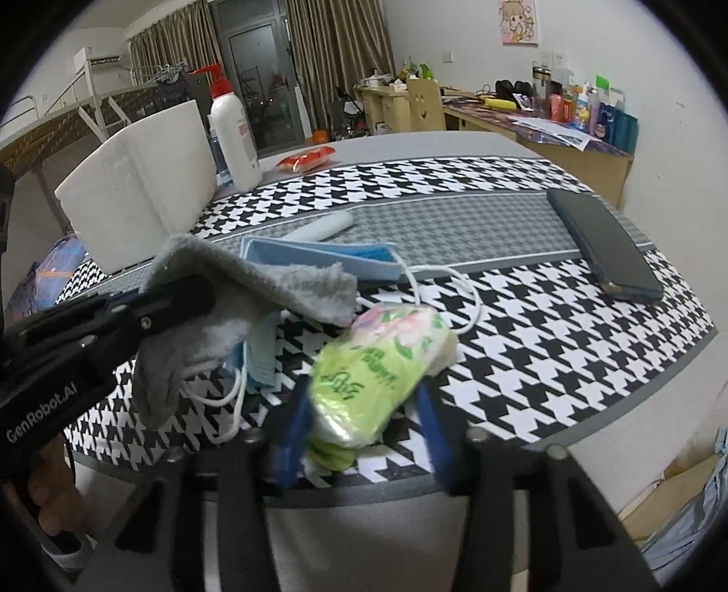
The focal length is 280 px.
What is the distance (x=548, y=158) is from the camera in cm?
49.4

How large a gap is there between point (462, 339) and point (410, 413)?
5.1cm

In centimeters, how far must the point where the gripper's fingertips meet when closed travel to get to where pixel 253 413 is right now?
6.2

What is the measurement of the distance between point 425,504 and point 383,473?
0.02 m

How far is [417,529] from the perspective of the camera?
3.40 inches

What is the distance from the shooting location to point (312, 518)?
0.307ft

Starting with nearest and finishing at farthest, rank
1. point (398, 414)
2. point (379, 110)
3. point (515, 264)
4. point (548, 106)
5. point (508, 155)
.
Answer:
point (398, 414), point (515, 264), point (508, 155), point (548, 106), point (379, 110)

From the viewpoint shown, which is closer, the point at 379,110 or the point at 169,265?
the point at 169,265

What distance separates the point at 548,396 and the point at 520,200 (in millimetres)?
217

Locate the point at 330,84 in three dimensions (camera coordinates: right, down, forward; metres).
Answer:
(-0.422, -2.792, 2.607)

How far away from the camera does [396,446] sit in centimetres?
11.3

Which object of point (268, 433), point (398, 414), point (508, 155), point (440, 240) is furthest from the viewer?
point (508, 155)

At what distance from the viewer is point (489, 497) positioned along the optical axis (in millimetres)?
51

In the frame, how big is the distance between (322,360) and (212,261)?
0.216 feet

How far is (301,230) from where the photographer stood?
22.0cm

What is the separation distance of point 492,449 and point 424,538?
0.06m

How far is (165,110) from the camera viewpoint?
0.20m

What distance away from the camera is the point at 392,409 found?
105 millimetres

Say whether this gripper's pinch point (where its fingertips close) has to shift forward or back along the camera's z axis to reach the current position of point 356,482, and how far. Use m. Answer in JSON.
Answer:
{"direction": "back", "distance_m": 0.026}

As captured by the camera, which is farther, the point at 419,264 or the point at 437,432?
the point at 419,264

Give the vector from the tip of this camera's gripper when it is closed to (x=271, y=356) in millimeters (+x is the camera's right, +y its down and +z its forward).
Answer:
(-52, -11, 16)

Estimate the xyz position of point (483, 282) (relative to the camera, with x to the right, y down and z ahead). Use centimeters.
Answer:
(7.9, -1.9, 17.2)

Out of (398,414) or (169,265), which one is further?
(398,414)

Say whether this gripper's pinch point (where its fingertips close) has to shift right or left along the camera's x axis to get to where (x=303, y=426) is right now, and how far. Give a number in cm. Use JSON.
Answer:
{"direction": "left", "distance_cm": 2.2}

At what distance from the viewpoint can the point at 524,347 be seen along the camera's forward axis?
136 millimetres

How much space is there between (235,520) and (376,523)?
0.229ft

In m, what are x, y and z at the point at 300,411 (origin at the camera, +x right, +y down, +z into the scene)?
(-0.022, 0.035, 0.091)
